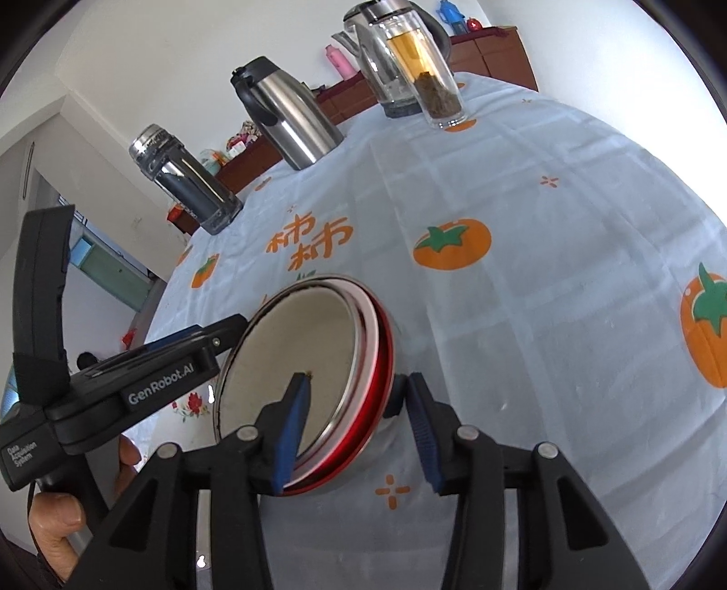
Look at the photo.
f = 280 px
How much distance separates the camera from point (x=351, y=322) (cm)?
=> 13.2 cm.
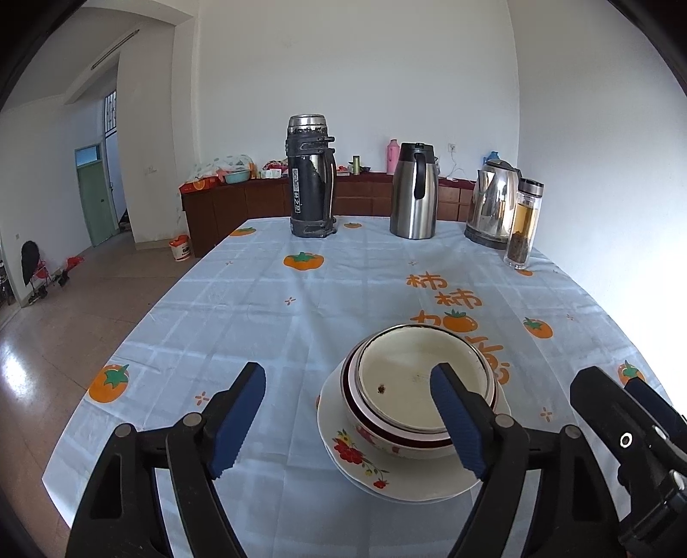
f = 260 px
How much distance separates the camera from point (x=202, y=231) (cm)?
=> 253.3 cm.
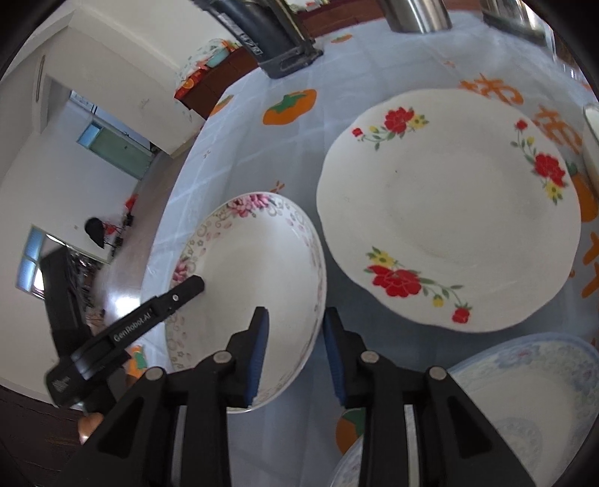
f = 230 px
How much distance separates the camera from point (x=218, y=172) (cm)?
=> 30.7 cm.
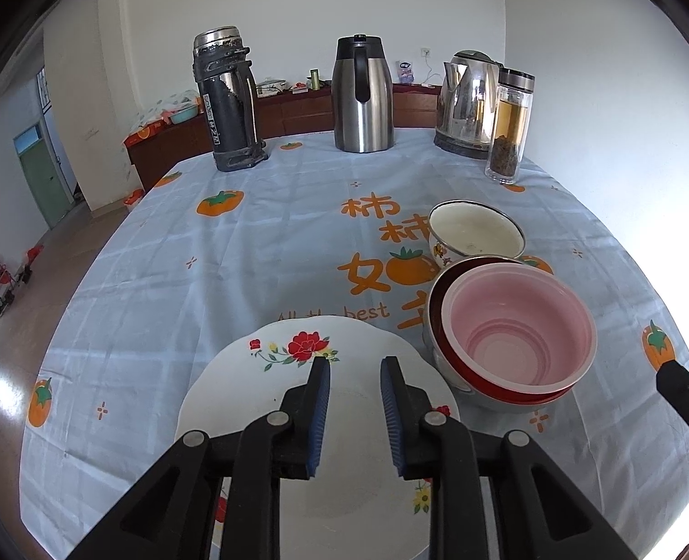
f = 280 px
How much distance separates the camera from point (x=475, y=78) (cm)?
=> 41.9 cm.
